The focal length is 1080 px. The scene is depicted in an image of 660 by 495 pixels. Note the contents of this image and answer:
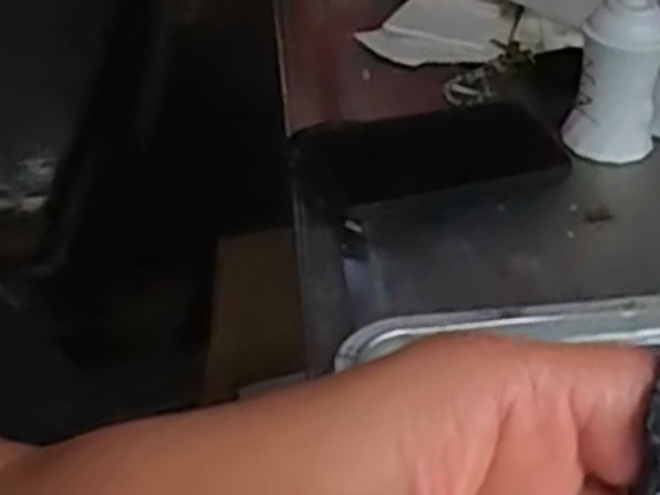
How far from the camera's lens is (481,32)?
86.2cm

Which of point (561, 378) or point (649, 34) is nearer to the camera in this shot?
point (561, 378)

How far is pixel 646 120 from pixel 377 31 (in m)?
0.25

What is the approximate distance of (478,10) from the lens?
2.874ft

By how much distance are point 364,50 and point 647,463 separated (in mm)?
705

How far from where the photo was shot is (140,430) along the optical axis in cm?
17.9

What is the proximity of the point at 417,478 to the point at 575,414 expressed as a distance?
2.8 cm

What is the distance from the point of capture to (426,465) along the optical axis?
0.545ft

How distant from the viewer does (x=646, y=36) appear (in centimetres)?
66.6

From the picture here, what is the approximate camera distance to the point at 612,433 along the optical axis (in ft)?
0.57

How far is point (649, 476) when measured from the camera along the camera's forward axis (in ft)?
0.57

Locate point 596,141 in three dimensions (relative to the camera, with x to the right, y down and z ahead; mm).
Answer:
(176, -69, 699)

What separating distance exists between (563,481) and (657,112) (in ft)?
1.94

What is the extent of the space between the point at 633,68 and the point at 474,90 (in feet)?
0.43

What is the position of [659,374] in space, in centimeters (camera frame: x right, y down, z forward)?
(5.3, 2.0, 17.1)

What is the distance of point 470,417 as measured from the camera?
0.557 feet

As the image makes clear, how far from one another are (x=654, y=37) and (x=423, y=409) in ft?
1.81

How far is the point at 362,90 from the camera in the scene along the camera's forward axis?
0.81 m

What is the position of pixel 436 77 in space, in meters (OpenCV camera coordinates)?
(0.079, -0.126, 0.794)
